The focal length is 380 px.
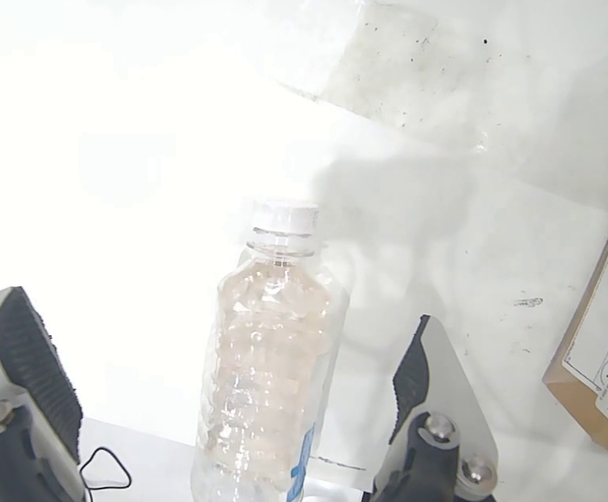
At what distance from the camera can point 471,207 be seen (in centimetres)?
20.4

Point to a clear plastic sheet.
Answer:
(391,70)

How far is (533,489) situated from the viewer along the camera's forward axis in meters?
0.239

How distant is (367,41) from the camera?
190 mm

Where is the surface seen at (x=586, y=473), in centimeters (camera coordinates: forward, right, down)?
(23.4, 17.0, 13.2)

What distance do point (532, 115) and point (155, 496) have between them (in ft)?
4.196

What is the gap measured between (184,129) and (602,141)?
0.196 metres

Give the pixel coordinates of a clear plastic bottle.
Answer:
(263, 387)

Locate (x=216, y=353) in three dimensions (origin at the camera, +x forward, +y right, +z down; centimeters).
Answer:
(18.7, -4.4, 5.2)

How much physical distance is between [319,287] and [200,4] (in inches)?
5.85

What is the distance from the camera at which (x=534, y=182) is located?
7.88 inches

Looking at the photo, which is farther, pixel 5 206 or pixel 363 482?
pixel 363 482

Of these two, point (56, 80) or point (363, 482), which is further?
point (363, 482)

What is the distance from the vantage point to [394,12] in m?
0.187

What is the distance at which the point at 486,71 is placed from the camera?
0.191 metres

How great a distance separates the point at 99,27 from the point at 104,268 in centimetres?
13.2

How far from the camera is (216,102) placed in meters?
0.198

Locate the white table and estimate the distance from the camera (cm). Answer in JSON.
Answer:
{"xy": [51, 115], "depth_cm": 20.3}

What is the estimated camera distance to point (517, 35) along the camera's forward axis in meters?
0.187
